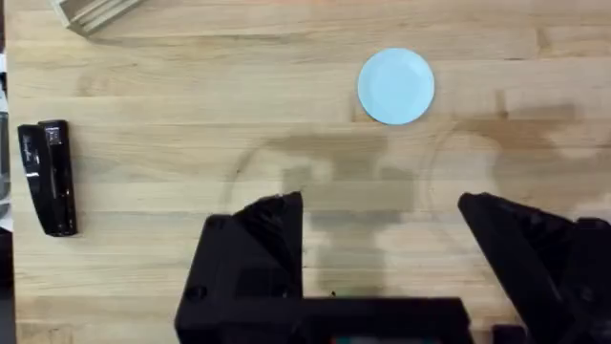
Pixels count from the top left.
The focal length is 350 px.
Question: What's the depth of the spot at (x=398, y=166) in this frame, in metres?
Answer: It's 0.538 metres away.

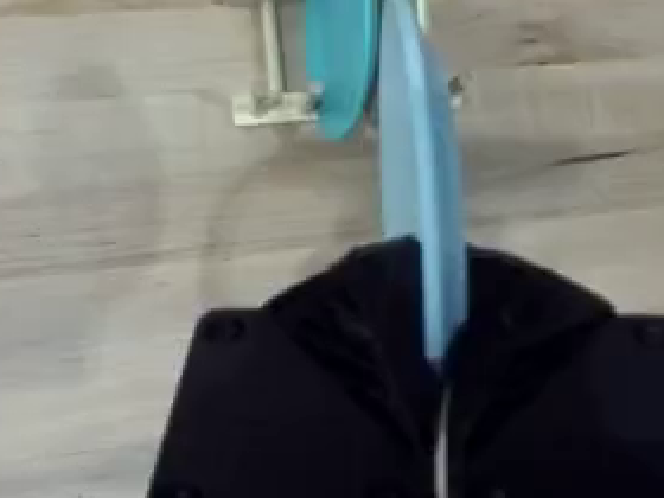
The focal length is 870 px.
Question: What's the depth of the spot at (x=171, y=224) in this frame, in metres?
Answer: It's 0.479 metres away.

